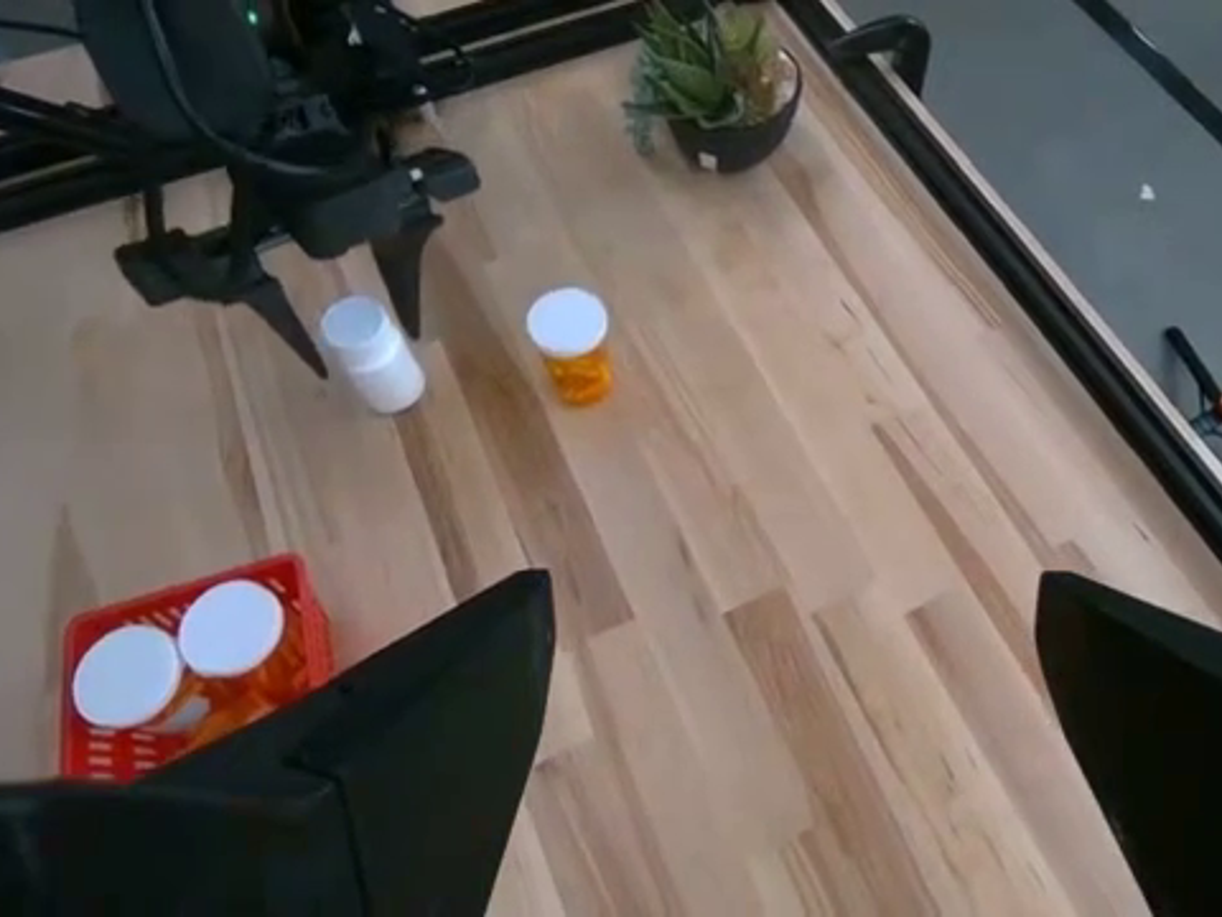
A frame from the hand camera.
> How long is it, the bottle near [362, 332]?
7.4cm
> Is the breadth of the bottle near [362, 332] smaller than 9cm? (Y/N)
Y
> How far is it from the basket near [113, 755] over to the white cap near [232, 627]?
10.4cm
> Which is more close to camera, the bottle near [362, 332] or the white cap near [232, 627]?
The white cap
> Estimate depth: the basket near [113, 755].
38.1cm
